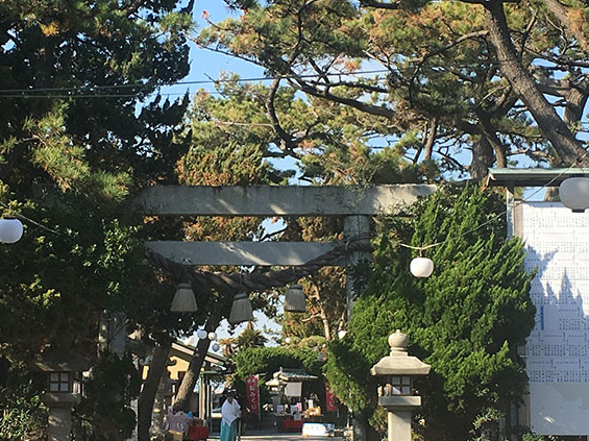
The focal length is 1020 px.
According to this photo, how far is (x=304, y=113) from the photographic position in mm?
26269

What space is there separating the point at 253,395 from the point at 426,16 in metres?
26.8

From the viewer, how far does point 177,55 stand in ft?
54.1

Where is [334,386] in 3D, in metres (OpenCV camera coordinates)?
(0.55, 2.31, 14.30)

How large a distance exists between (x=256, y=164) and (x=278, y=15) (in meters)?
9.32

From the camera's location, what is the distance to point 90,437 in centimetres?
1396

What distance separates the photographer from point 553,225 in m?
13.4

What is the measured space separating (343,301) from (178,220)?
16.5m

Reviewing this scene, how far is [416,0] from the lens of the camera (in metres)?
15.3

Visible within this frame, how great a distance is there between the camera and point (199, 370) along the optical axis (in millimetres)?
32889

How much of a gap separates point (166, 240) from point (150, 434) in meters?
14.9

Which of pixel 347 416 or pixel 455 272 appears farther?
pixel 347 416

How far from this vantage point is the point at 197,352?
31.8m

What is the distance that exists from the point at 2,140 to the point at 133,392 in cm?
414

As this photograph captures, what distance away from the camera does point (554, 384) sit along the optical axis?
13.2 m

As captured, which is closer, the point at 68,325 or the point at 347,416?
the point at 68,325

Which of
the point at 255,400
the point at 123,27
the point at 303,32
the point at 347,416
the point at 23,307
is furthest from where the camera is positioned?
the point at 255,400

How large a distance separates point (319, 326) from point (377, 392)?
31423 mm

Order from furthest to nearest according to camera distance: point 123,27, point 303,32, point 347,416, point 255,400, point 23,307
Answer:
point 255,400
point 347,416
point 303,32
point 123,27
point 23,307

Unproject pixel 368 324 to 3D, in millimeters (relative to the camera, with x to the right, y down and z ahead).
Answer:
(994, 1403, 13811)

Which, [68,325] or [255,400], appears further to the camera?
[255,400]

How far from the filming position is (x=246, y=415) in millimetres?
40737

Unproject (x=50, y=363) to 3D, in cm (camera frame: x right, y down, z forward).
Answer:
(-304, 178, 1264)
